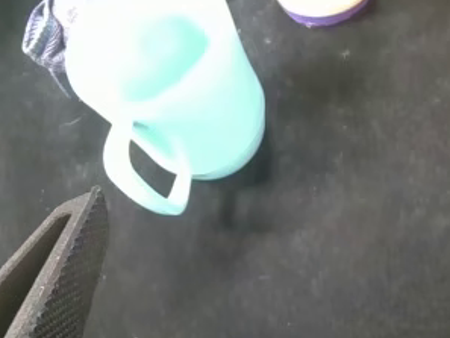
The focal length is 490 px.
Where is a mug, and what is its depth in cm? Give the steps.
Pixel: (156, 62)
Endpoints: (96, 109), (242, 49)
Apparent span = √((242 − 96)² + (109 − 49)²) = 158 px
True span ≈ 7.3 cm
Distance = focal length × true span ÷ apparent span = 490 × 7.3 ÷ 158 = 22.6 cm
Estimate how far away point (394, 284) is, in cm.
24.2
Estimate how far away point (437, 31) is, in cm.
27.4
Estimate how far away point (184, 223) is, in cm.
28.9
